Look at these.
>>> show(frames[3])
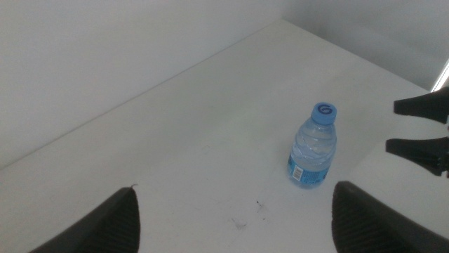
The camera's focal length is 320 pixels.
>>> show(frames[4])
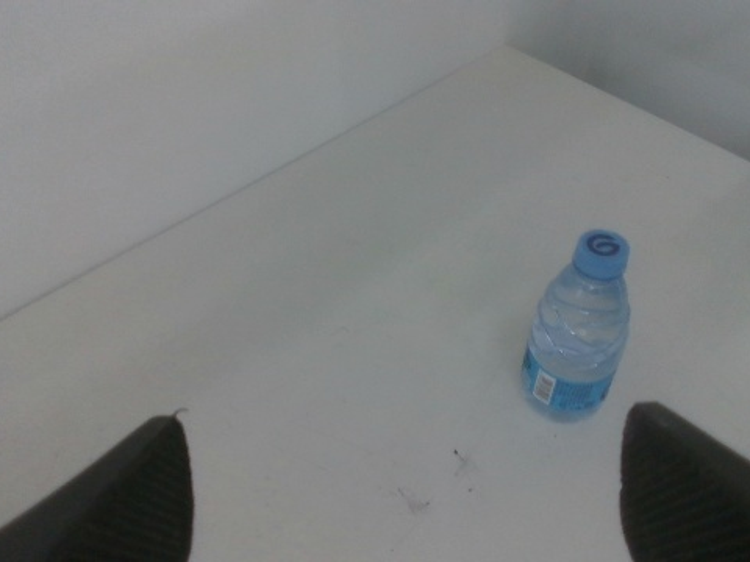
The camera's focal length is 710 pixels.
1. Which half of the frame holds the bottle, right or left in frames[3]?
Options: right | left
right
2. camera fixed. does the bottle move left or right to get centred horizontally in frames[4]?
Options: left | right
left
